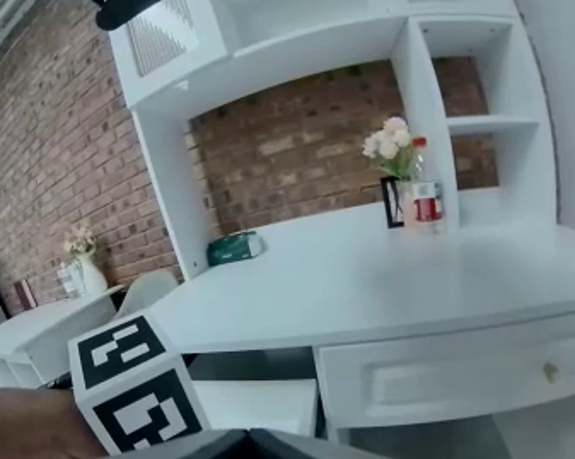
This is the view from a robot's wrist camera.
How far into the scene is the white desk at <418, 280>, counting from the camera? Round it.
Approximately 0.37 meters
Estimate depth: pixel <470, 331>. Round it.
Approximately 0.25 meters
Straight-line distance, pixel <470, 331> to the white desk at <418, 280>? Round it.
Approximately 0.13 meters
Camera-to-pixel <239, 212> range? Round it.
Approximately 0.98 meters
What's the depth of pixel <439, 434> in this frame? Round it.
Approximately 0.57 meters
Which is the far one, pixel <256, 81> or pixel <108, 251>?
Pixel <108, 251>
How far off is pixel <239, 212> from pixel <108, 251>? Round it.
Approximately 0.73 meters
What's the distance from my viewpoint to pixel <132, 127>? Round it.
Approximately 0.98 meters
